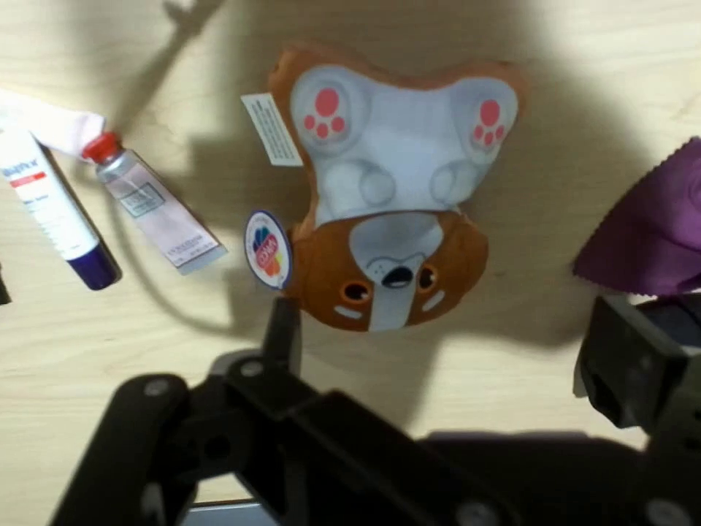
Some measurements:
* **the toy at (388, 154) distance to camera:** 19 cm
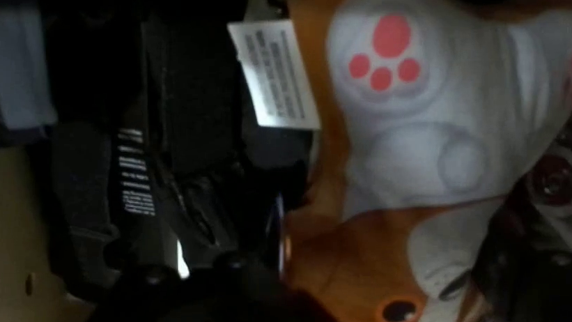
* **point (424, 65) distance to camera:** 13 cm
